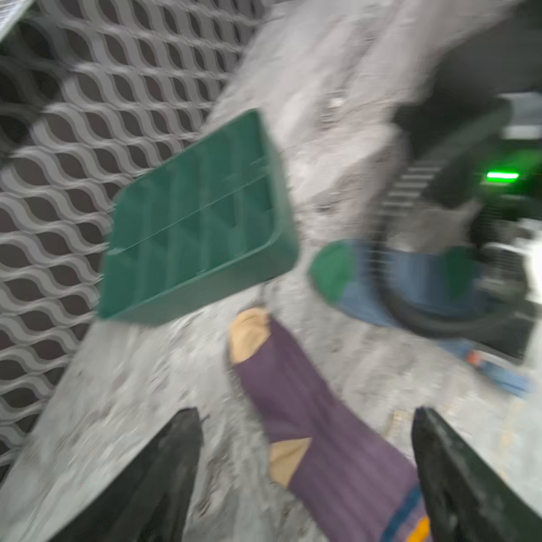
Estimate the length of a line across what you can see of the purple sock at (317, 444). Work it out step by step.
Physical size ≈ 9.8 cm
Edge pixels: (278, 482), (352, 412)
Size in pixels = √((352 − 278)² + (482 − 412)²) = 102 px
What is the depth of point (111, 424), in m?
0.449
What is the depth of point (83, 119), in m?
0.517
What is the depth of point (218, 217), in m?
0.442
